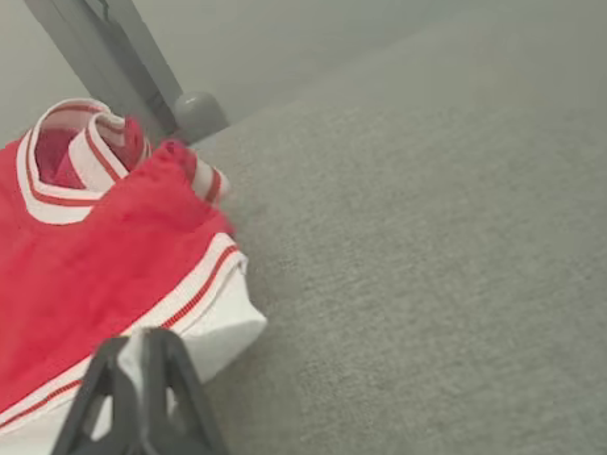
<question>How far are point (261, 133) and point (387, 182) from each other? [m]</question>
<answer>Close to 0.075 meters.</answer>
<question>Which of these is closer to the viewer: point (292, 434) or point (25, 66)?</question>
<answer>Point (292, 434) is nearer.</answer>
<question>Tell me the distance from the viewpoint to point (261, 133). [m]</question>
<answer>Maybe 0.281 meters.</answer>
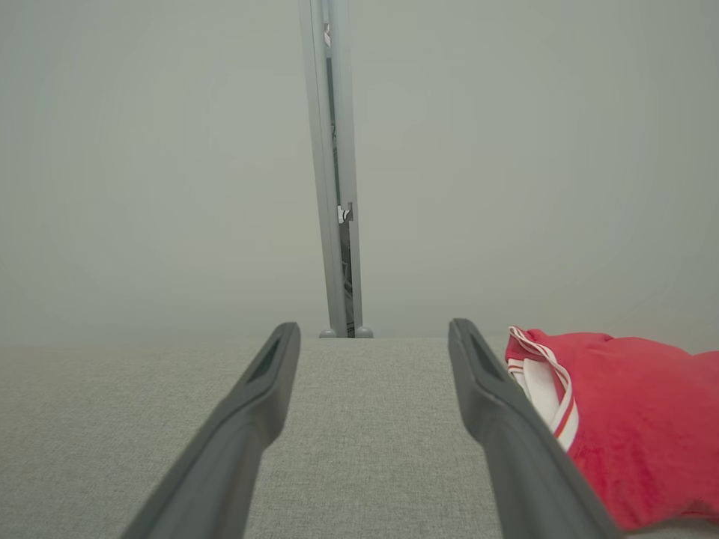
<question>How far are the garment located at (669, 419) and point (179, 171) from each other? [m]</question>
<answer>Close to 0.764 meters.</answer>
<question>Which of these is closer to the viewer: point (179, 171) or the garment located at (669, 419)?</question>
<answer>The garment located at (669, 419) is nearer.</answer>
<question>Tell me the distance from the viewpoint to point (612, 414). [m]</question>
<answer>Maybe 0.238 meters.</answer>
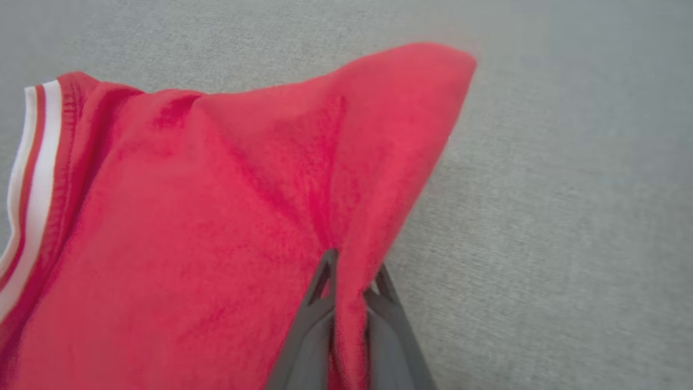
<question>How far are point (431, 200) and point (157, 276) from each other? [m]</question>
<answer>Close to 0.123 meters.</answer>
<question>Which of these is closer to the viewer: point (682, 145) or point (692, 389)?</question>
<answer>Point (692, 389) is nearer.</answer>
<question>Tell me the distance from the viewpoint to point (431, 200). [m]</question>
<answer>Maybe 0.144 meters.</answer>
